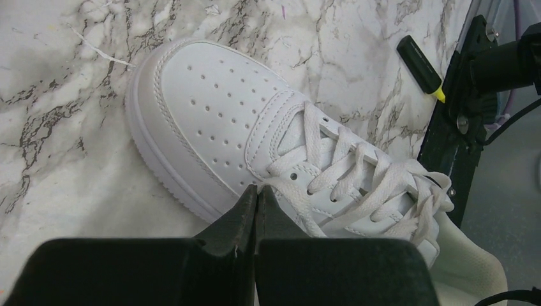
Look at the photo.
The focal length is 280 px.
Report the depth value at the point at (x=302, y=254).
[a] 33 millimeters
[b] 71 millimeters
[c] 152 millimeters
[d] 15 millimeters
a
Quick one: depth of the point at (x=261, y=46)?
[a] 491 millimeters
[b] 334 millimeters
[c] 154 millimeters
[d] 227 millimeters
d
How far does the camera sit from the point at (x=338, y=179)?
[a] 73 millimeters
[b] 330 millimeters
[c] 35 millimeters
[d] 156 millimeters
d
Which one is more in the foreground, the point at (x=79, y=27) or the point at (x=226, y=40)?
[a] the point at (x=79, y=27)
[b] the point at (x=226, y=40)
a
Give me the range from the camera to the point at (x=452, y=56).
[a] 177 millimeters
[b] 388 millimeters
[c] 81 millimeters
b
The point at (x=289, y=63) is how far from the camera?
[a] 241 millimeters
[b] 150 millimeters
a
